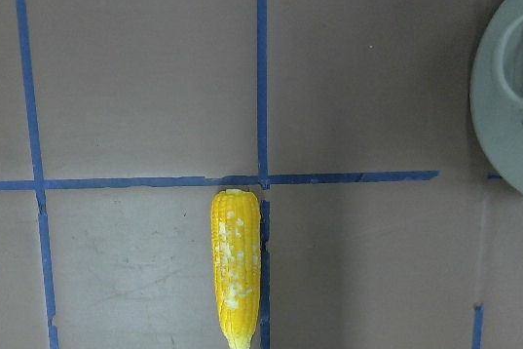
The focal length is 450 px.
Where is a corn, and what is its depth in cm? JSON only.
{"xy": [235, 212], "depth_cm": 43.2}
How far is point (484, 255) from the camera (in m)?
0.489
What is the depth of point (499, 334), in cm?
50.7
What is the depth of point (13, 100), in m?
0.461
